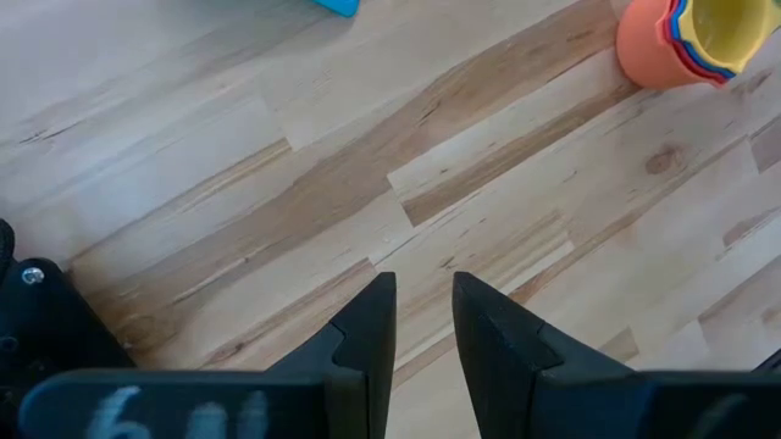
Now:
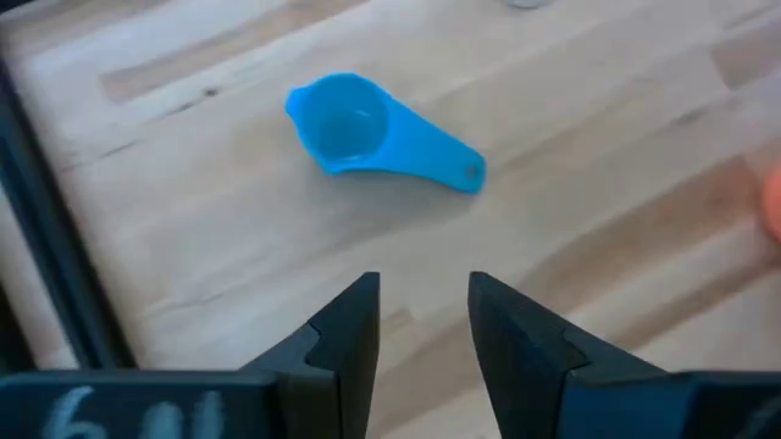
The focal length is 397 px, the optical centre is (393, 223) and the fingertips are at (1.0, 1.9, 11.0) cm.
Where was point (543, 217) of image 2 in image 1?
[422, 44]
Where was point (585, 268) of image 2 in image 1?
[461, 95]
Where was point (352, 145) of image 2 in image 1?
out of view
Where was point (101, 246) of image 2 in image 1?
out of view
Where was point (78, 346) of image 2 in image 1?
out of view
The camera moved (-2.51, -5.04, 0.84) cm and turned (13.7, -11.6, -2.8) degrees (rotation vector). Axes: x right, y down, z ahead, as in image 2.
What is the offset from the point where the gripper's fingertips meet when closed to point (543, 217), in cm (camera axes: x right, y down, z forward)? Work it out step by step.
In image 1: (422, 44)
Lens distortion: small
With the camera's turn undone = (422, 44) rotated by (-13.7, 11.6, 2.8) degrees = (506, 148)
Disparity in y = 148 - 217 = -69 px
Pixels from centre = 148 - 223 = -75 px
Depth = (focal length * move down - pixels from centre * move ahead) / disparity = (397 * (-5.04) - (-75) * 0.84) / (-69) = (-2000.88 - (-63)) / (-69) = -1937.88 / (-69) = 28.1 cm
Right of the camera = (x - centre x) * depth / focal length = (543 - 393) * 28.1 / 397 = 10.6 cm
Down from the camera = (y - centre y) * depth / focal length = (217 - 223) * 28.1 / 397 = -0.4 cm
From the fingertips = (right, down, depth) - fingertips = (10.6, -0.4, 28.1) - (1.0, 1.9, 11.0) = (9.6, -2.3, 17.1) cm
If I closed now, would that point be between the fingertips? no
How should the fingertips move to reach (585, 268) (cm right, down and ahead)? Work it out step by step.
In image 1: (461, 95)
Lens distortion: small
With the camera's turn undone = (461, 95) rotated by (-13.7, 11.6, 2.8) degrees = (547, 195)
Disparity in y = 195 - 268 = -73 px
Pixels from centre = 195 - 223 = -28 px
Depth = (focal length * move down - pixels from centre * move ahead) / disparity = (397 * (-5.04) - (-28) * 0.84) / (-73) = (-2000.88 - (-23.52)) / (-73) = -1977.36 / (-73) = 27.1 cm
Right of the camera ≈ 13.2 cm
Down from the camera ≈ 3.2 cm
From the fingertips = (right, down, depth) - fingertips = (13.2, 3.2, 27.1) - (1.0, 1.9, 11.0) = (12.2, 1.3, 16.1) cm
If I closed now, would that point be between the fingertips? no
